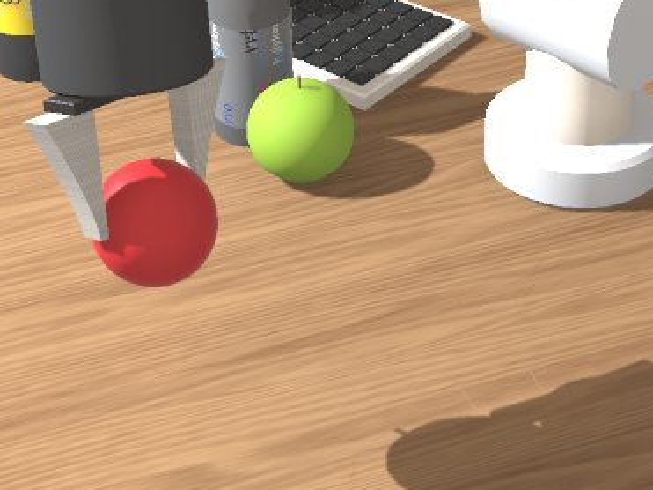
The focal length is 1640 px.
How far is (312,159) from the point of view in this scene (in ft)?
3.498

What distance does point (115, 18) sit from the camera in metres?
0.746

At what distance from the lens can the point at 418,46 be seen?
120.9cm

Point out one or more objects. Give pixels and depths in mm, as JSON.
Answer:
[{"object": "bottle", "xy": [247, 23], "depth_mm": 1077}]

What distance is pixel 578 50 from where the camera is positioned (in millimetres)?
1004

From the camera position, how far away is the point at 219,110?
3.712ft
